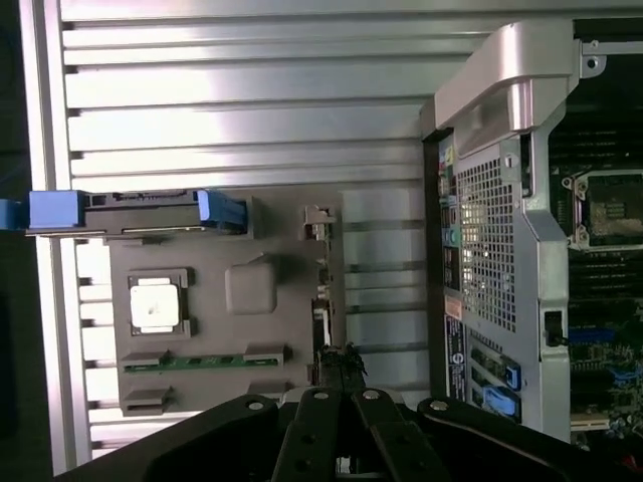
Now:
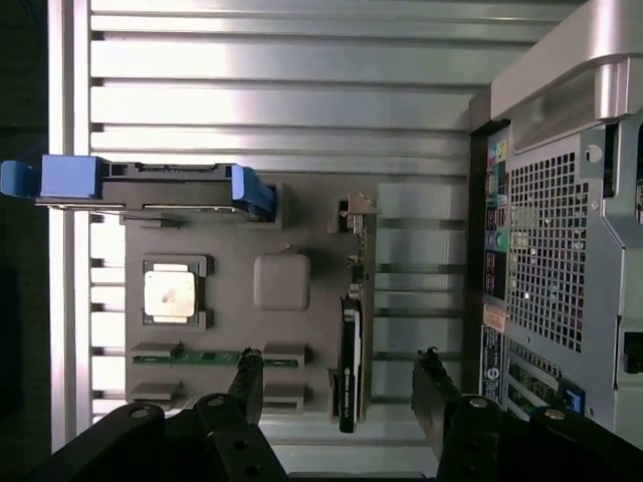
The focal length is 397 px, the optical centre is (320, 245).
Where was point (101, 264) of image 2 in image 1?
[89, 282]
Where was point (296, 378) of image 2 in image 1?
[278, 375]
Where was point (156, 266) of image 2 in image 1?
[140, 281]
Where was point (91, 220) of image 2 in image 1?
[77, 242]
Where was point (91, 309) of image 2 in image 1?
[82, 325]
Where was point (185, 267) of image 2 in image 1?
[167, 280]
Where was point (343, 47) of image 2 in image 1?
[301, 68]
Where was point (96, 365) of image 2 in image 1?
[90, 377]
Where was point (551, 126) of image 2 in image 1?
[486, 133]
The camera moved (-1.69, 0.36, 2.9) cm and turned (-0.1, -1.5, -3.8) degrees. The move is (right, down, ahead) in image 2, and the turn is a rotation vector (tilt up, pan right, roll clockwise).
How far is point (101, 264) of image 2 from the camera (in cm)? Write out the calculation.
Match in image 1: (89, 282)
Lens distortion: small
Without the rotation = (89, 282) rotated by (0.1, 1.5, 3.8) degrees = (101, 266)
Disparity in y = 266 − 264 = 2 px, too small to triangulate
Depth by eye ≈ 35.4 cm
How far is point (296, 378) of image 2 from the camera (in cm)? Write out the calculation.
Match in image 1: (278, 375)
Lens distortion: small
Without the rotation = (278, 375) rotated by (0.1, 1.5, 3.8) degrees = (280, 371)
Disparity in x = 280 − 296 = -16 px
Pixels from centre = 280 − 320 = -40 px
Depth = (focal length × move right − pixels from centre × move ahead) ÷ disparity = (397 × (-1.69) − (-40) × 2.9) ÷ (-16) = (-670.93 − (-116)) ÷ (-16) = -554.93 ÷ (-16) = 34.7 cm
